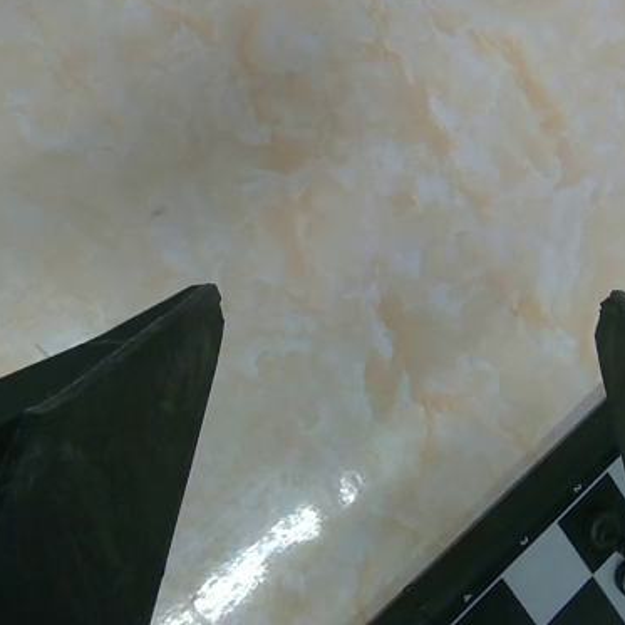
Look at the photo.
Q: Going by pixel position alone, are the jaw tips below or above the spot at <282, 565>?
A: Above.
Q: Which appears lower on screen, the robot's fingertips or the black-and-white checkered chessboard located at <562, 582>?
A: The black-and-white checkered chessboard located at <562, 582>.
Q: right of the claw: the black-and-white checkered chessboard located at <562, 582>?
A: Yes.
